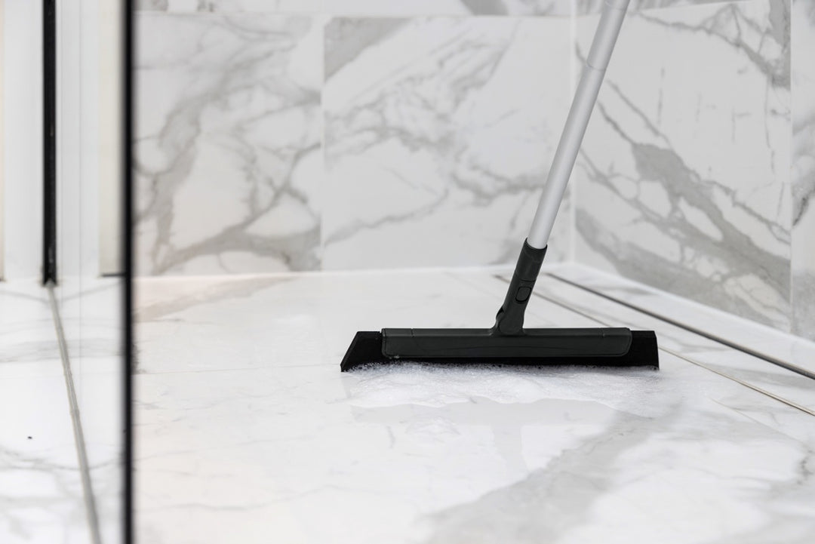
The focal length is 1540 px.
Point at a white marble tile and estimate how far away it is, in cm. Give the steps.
Location: (228, 142)
Opposite edges: (226, 272), (231, 16)
Apparent size = sqrt((231 - 226)^2 + (272 - 16)^2) = 256 px
Actual size ≈ 39.5 cm
Distance from the camera = focal length * actual size / apparent size = 1540 * 39.5 / 256 = 237.6 cm
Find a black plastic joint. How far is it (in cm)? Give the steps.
Location: (519, 291)
Opposite edges: (505, 334), (535, 247)
Apparent size = sqrt((535 - 505)^2 + (334 - 247)^2) = 92 px
Actual size ≈ 10.3 cm
Distance from the camera = focal length * actual size / apparent size = 1540 * 10.3 / 92 = 172.4 cm
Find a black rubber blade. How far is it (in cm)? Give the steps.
Location: (506, 348)
Opposite edges: (349, 348), (655, 348)
Apparent size = 655 - 349 = 306 px
Actual size ≈ 34.2 cm
Distance from the camera = focal length * actual size / apparent size = 1540 * 34.2 / 306 = 172.1 cm
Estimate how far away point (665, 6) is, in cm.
219.5
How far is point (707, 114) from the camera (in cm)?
209.9
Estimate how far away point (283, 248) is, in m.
2.425
